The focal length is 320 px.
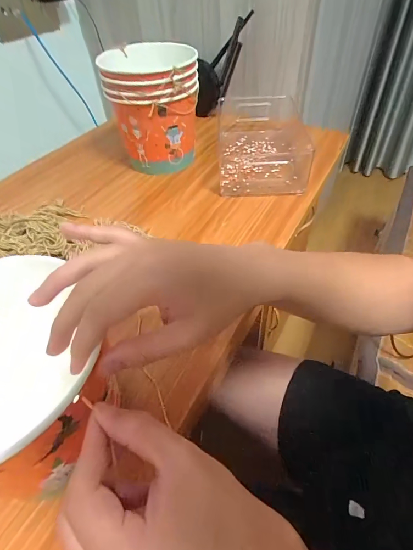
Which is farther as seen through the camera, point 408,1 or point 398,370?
point 408,1

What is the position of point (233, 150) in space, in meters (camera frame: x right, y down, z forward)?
(0.054, -0.253, 0.642)

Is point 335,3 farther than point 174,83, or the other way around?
point 335,3

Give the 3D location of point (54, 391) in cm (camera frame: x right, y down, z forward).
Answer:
(-9.1, 7.0, 18.8)

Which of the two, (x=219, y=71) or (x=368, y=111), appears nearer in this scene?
(x=219, y=71)

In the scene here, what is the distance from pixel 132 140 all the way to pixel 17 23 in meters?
0.43

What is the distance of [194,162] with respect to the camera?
1.988 feet

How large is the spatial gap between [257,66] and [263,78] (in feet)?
0.22

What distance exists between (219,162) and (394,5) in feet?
3.48

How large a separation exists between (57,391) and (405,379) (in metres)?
0.67

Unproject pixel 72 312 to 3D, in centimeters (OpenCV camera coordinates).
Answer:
(-8.7, 2.4, 20.4)

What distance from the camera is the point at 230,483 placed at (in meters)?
0.19

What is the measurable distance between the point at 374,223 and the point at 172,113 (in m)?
1.39

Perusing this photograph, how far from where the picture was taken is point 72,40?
0.81 m

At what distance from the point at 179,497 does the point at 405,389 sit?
62.5 centimetres

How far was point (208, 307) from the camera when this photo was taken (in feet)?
0.69

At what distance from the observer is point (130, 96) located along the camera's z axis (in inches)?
19.45

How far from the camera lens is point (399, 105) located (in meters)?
1.52

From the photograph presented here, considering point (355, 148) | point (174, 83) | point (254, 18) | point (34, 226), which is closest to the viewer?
point (34, 226)

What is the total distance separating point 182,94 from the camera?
1.678ft

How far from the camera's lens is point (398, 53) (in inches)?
51.43

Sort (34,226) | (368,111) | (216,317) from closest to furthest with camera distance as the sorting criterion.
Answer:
(216,317), (34,226), (368,111)

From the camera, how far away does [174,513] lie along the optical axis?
15.8cm
